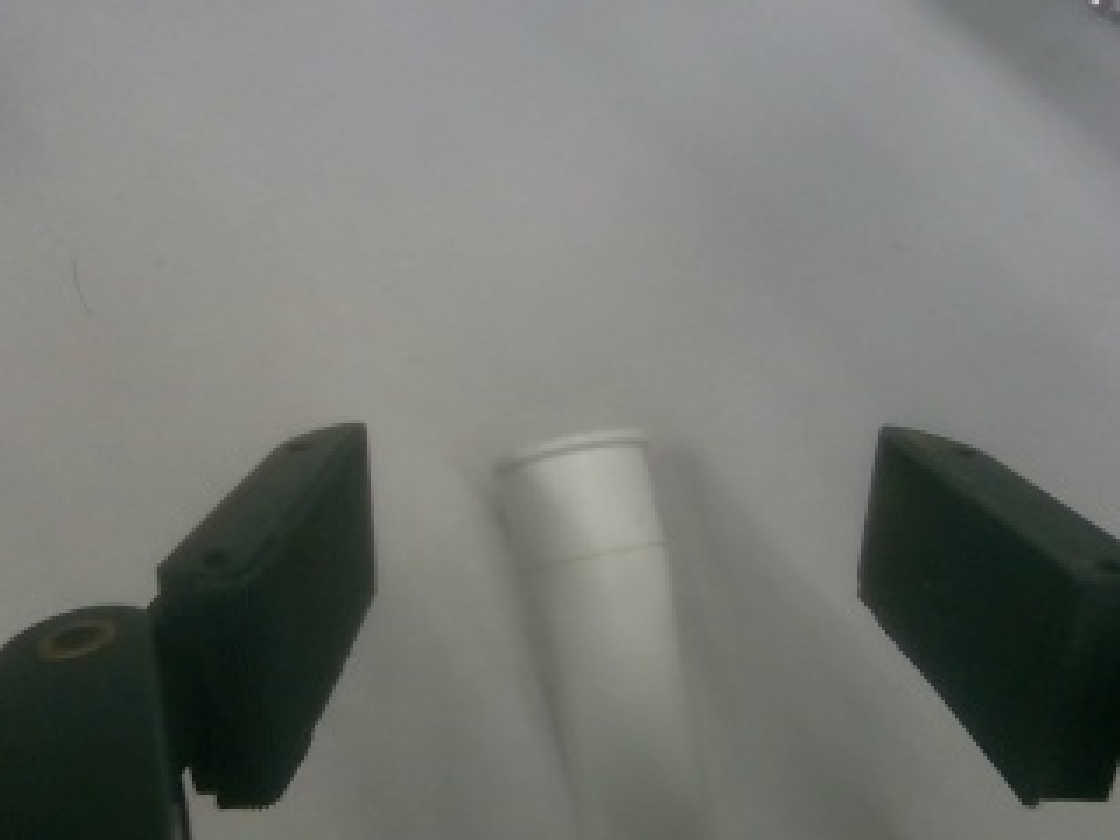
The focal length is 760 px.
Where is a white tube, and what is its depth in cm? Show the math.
Position in the image: (603, 561)
Opposite edges: (541, 658), (678, 630)
Span in pixels = √((678 − 541)² + (658 − 630)²) = 140 px
Real span ≈ 2.3 cm
Depth = focal length × real span / span in pixels = 760 × 2.3 / 140 = 12.5 cm
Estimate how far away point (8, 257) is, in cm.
16.2
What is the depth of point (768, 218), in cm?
15.4
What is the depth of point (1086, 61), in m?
0.16
